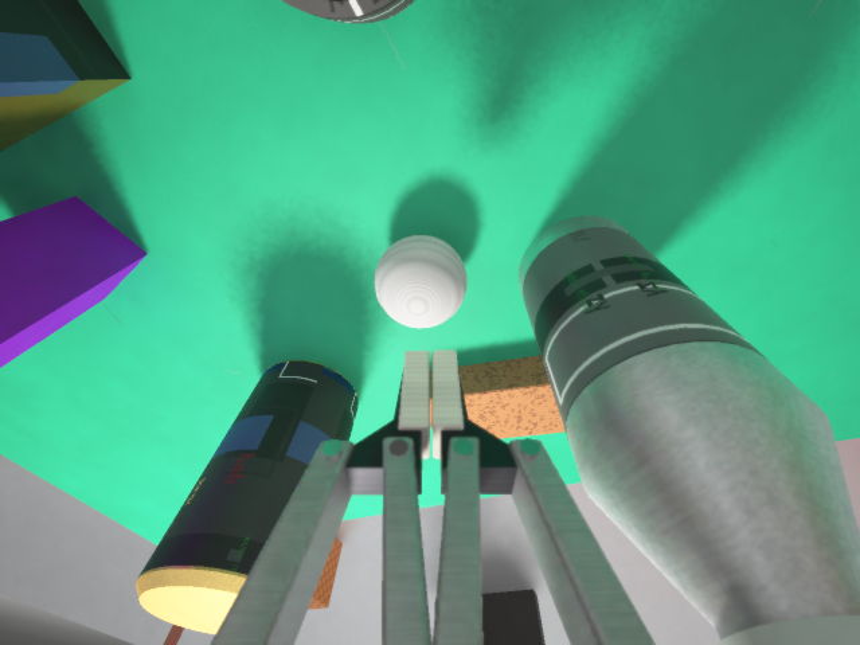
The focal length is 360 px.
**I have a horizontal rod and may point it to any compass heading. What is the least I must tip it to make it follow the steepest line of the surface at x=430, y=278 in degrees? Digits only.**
36

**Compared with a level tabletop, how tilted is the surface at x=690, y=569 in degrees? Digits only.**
64

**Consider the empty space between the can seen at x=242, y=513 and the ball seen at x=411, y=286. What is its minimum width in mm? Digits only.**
71

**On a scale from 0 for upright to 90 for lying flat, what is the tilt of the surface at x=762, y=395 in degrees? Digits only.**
26

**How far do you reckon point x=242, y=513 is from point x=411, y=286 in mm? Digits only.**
115

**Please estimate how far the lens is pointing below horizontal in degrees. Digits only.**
55

